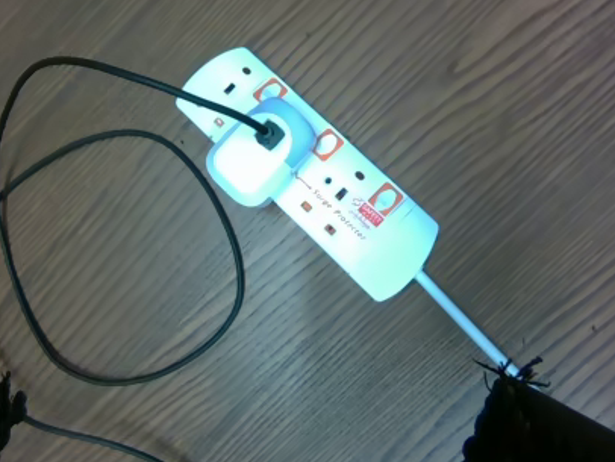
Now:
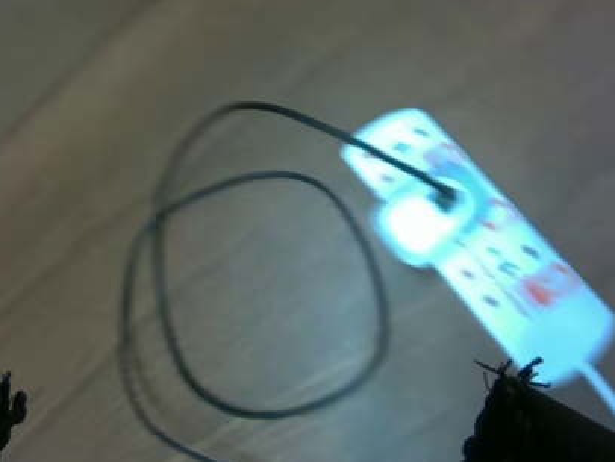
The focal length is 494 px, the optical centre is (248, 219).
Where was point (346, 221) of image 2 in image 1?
[190, 172]
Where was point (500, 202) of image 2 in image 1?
[330, 130]
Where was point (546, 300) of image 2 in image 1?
[378, 220]
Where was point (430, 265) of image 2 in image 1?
[272, 202]
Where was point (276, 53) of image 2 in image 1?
[96, 2]
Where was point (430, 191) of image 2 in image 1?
[255, 129]
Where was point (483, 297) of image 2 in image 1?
[323, 226]
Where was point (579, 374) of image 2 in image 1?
[419, 287]
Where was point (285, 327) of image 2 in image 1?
[146, 289]
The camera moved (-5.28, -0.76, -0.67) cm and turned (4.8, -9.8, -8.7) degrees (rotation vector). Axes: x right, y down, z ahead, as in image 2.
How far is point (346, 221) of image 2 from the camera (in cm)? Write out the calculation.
Same point in image 1: (190, 172)
Lens distortion: small
Corrected for the turn = (190, 172) rotated by (-4.8, 9.8, 8.7) degrees = (279, 212)
Disparity in x = 279 - 346 = -67 px
Pixels from centre = 279 - 248 = 31 px
Depth = (focal length * move right - pixels from centre * move ahead) / disparity = (494 * (-5.28) - 31 * (-0.67)) / (-67) = (-2608.32 - (-20.77)) / (-67) = -2587.55 / (-67) = 38.6 cm
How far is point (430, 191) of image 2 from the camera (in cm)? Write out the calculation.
Same point in image 1: (255, 129)
Lens distortion: small
Corrected for the turn = (255, 129) rotated by (-4.8, 9.8, 8.7) degrees = (350, 178)
Disparity in x = 350 - 430 = -80 px
Pixels from centre = 350 - 248 = 102 px
Depth = (focal length * move right - pixels from centre * move ahead) / disparity = (494 * (-5.28) - 102 * (-0.67)) / (-80) = (-2608.32 - (-68.34)) / (-80) = -2539.98 / (-80) = 31.7 cm
